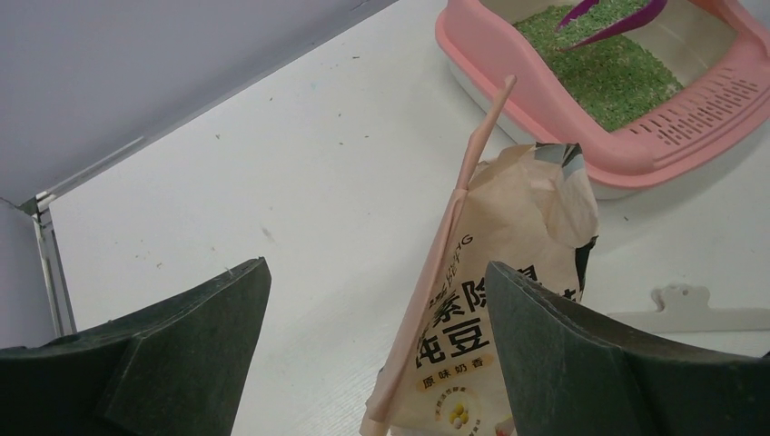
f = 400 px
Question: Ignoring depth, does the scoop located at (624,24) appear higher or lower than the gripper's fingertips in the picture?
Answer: In the picture, the scoop located at (624,24) appears higher than the gripper's fingertips.

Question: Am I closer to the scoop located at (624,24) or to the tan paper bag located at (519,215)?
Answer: The tan paper bag, it's closer.

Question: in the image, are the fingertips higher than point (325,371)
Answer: Yes.

